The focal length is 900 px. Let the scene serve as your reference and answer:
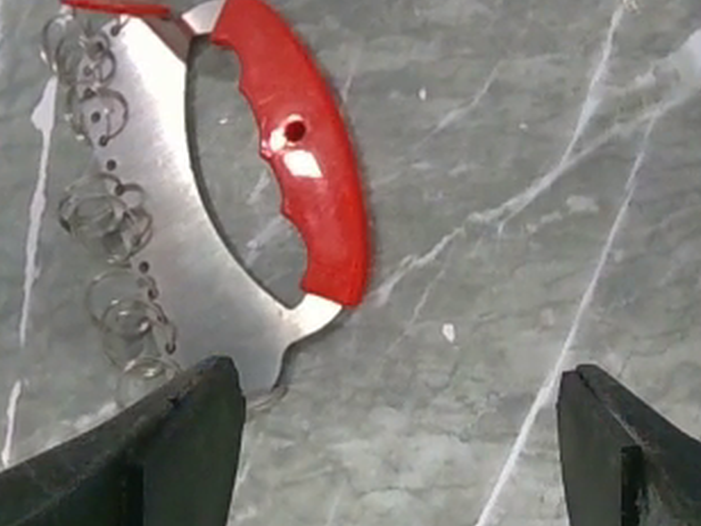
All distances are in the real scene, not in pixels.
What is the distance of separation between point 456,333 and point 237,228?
0.277ft

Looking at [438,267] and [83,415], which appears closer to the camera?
[438,267]

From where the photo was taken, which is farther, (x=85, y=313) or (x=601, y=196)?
(x=85, y=313)

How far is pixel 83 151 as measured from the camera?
0.334 m

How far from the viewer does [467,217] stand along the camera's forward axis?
0.270m

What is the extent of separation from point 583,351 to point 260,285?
0.350ft

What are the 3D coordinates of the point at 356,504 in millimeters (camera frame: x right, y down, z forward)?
(2, 73, 272)

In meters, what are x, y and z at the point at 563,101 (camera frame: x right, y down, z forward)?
(0.063, -0.048, 0.262)

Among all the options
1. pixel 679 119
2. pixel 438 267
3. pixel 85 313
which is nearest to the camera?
pixel 679 119

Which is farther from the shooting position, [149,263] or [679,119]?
[149,263]

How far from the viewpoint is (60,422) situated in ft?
1.055

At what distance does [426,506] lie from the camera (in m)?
0.263

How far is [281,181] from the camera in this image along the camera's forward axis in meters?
0.293

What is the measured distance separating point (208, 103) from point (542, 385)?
15.0 cm

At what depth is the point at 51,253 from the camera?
33.3 centimetres

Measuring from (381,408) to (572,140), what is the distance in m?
0.099

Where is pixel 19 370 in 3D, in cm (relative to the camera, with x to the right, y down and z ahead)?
(-11.8, 3.8, 33.2)

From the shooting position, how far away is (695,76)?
24.7 centimetres

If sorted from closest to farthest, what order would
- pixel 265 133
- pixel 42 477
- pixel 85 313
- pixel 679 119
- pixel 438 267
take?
pixel 42 477
pixel 679 119
pixel 438 267
pixel 265 133
pixel 85 313

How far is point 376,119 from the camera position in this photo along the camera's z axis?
287mm

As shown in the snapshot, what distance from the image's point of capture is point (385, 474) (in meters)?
0.270

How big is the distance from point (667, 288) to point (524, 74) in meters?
0.078

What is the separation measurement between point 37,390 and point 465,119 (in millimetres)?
179
